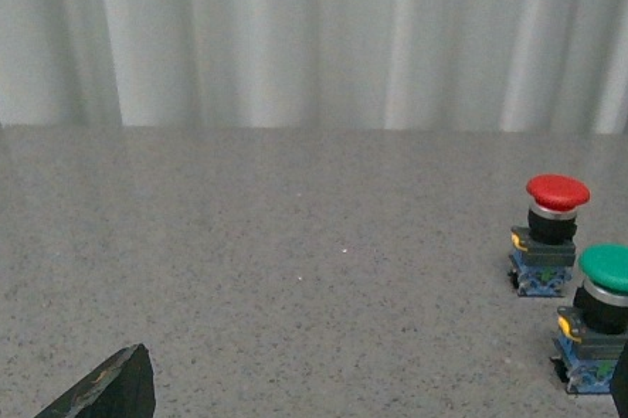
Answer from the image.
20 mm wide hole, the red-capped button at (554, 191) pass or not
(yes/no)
No.
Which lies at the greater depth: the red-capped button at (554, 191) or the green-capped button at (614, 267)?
The red-capped button.
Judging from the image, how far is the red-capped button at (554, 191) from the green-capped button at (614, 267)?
Approximately 3 in.
